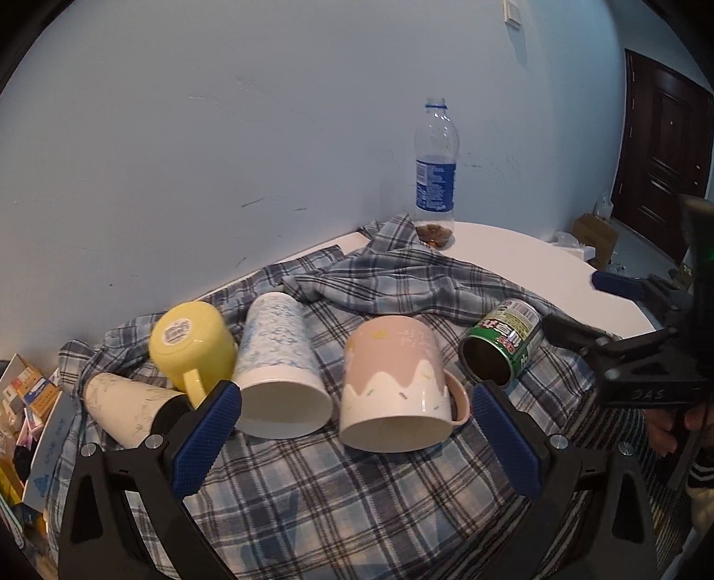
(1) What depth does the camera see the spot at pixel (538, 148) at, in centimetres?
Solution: About 71.6 cm.
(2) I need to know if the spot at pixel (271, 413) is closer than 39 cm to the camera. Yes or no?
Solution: Yes.
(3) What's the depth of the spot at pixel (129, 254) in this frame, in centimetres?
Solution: About 29.5 cm.
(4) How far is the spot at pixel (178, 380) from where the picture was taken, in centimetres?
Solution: About 19.9 cm.
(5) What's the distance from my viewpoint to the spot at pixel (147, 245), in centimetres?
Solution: About 30.8 cm.
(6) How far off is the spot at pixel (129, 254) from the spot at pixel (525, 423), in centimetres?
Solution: About 45.3 cm.
